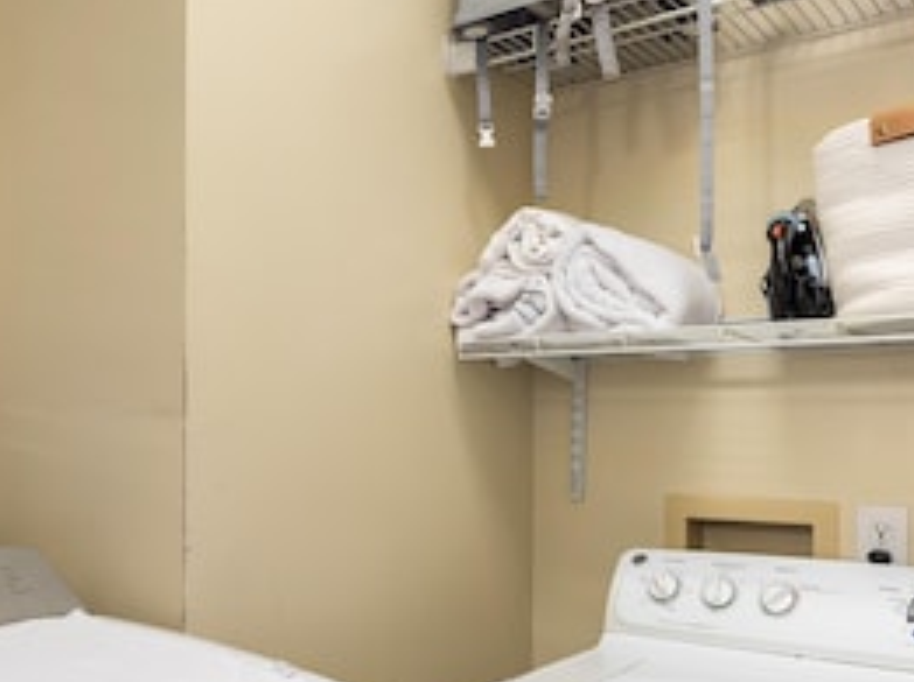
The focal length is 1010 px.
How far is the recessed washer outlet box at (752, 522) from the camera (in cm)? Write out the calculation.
Endpoints: (663, 521), (841, 530)
Physical span ≈ 32.9 cm
Span in pixels = √((841 − 663)² + (530 − 521)²) = 178 px
Distance from the camera = focal length × physical span ÷ span in pixels = 1010 × 32.9 ÷ 178 = 186.7 cm
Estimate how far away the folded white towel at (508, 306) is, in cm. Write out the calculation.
Endpoints: (451, 303), (554, 303)
Physical span ≈ 18.2 cm
Span in pixels = 554 − 451 = 103 px
Distance from the camera = focal length × physical span ÷ span in pixels = 1010 × 18.2 ÷ 103 = 178.5 cm
